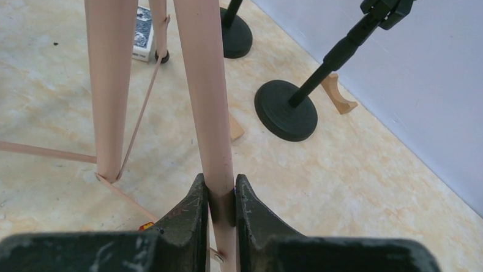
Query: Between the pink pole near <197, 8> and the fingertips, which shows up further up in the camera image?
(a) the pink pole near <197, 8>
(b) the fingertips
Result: a
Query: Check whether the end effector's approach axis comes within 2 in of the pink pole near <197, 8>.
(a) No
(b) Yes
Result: a
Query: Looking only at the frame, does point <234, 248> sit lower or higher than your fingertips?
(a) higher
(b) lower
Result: b
